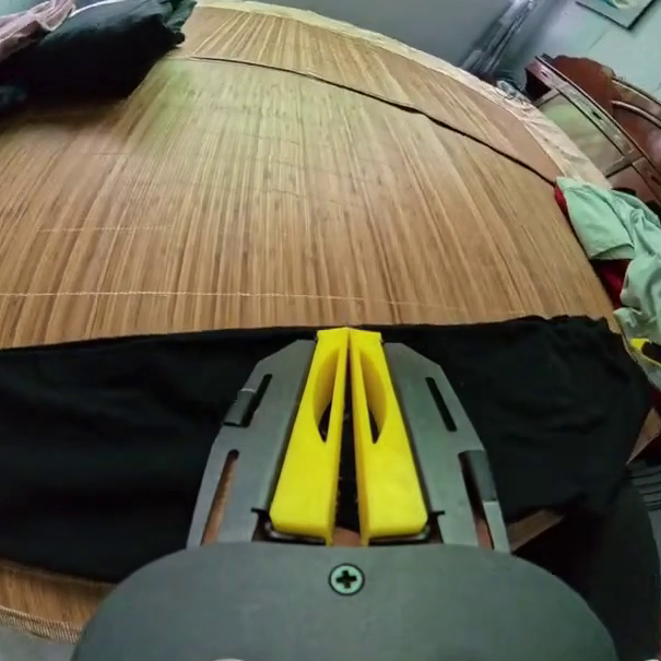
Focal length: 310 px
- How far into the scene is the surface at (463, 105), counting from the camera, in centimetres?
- 81.2 cm, roughly.
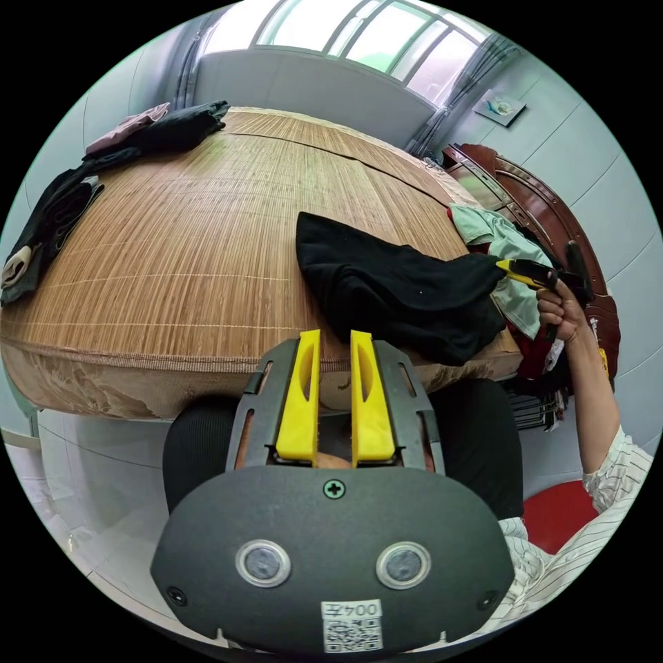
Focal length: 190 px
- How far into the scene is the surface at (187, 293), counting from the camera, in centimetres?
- 20.0 cm, roughly.
